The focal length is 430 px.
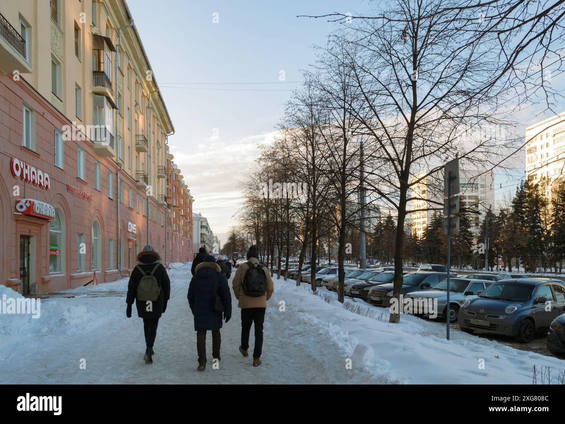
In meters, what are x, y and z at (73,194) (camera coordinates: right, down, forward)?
(-9.71, -0.79, 20.16)

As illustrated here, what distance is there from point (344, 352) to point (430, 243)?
7361 centimetres

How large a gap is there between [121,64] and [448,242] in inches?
1170

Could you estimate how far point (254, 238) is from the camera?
54470mm

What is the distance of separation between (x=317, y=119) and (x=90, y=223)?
43.8 ft

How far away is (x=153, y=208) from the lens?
4779cm

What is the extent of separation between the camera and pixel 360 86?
11.6 m

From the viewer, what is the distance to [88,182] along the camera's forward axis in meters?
22.5

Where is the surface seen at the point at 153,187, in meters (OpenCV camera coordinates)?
(-13.86, -2.58, 46.51)

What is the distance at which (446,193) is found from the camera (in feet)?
32.5

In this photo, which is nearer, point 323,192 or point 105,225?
point 323,192

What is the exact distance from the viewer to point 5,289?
33.1 feet

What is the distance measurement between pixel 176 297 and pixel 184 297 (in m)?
0.36

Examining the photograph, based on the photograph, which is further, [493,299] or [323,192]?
[323,192]

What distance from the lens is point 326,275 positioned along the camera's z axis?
1288 inches

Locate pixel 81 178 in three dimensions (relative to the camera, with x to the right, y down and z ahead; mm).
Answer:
(-9948, -1654, 21474)

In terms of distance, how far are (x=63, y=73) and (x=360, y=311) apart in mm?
16161

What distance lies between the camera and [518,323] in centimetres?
1087

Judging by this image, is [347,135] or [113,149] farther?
[113,149]

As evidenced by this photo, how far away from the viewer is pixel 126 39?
109ft

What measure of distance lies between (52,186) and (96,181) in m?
7.19
